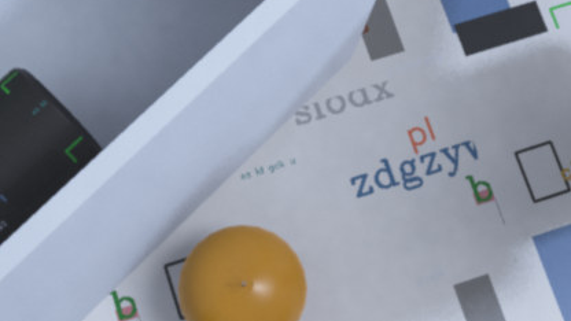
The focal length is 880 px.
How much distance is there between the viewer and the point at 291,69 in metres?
0.443

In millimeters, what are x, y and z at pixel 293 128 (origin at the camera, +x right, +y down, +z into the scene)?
(5, -21, 563)

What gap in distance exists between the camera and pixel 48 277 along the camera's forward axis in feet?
1.223

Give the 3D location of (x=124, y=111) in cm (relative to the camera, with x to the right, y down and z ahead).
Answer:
(-10.2, -3.1, 55.5)

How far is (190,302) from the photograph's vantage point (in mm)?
481

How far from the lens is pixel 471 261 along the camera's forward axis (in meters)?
0.552

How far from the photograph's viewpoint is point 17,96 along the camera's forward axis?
47.9 cm

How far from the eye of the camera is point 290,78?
1.510ft

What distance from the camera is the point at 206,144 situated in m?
0.420

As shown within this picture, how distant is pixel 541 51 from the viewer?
585mm

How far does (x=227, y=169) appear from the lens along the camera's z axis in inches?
20.60
